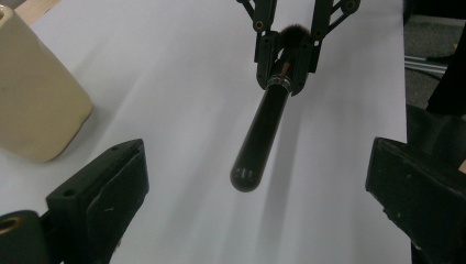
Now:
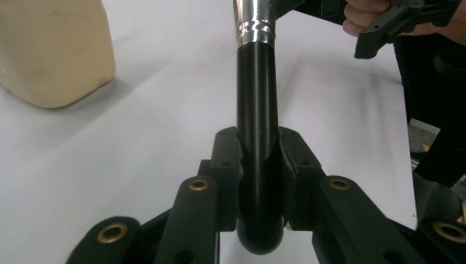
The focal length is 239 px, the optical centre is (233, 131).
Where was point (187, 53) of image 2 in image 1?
[157, 51]
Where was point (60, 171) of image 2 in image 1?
hidden
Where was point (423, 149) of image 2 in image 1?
[454, 49]
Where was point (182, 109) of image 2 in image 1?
[164, 123]
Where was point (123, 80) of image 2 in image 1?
[103, 107]
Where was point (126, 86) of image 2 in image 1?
[107, 112]
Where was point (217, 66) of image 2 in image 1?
[190, 58]
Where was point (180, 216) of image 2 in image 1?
on the gripper
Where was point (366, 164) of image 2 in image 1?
[356, 134]
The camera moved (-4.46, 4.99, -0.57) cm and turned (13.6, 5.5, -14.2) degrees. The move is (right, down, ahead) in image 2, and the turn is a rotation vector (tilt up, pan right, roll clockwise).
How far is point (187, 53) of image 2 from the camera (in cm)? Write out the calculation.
Same point in image 1: (157, 51)
Lens distortion: small
Without the rotation = (157, 51) rotated by (-13.6, -5.5, 14.2) degrees = (151, 90)
Parallax in y = 90 − 53 = 37 px
Pixels from centre = 90 − 131 = -41 px
Depth = (focal length × move down − pixels from centre × move ahead) / parallax = (239 × 4.99 − (-41) × (-0.57)) / 37 = (1192.61 − 23.37) / 37 = 1169.24 / 37 = 31.6 cm
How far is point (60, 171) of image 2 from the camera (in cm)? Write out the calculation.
Same point in image 1: hidden, so can't triangulate
Depth by eye ≈ 17.0 cm
